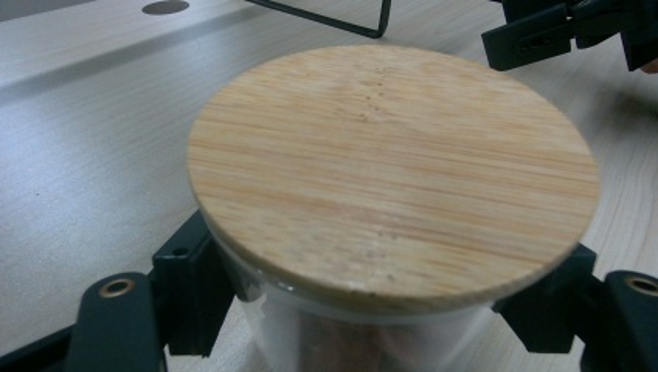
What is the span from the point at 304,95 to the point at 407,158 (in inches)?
1.19

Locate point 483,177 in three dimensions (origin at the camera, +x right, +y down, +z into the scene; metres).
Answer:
(0.028, -0.002, 0.060)

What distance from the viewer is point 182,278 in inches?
2.77

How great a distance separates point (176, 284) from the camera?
0.232 ft

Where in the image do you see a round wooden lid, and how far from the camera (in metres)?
[391, 166], 0.062 metres

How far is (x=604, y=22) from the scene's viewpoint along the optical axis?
0.819 feet

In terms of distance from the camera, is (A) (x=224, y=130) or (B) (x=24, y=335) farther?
(B) (x=24, y=335)

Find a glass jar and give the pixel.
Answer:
(373, 332)

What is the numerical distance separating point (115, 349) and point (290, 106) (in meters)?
0.055

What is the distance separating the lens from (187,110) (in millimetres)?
301

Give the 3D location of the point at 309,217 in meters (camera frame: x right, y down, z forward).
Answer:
(-0.003, 0.005, 0.054)

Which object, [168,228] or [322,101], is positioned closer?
[322,101]

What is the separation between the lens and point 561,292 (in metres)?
0.071

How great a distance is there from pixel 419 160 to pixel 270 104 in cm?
3.6

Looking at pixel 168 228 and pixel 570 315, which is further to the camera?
pixel 168 228

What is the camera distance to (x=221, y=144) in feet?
0.217

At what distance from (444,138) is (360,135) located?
1.7 centimetres

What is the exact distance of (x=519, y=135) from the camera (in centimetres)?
6.9

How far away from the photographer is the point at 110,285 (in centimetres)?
6.5
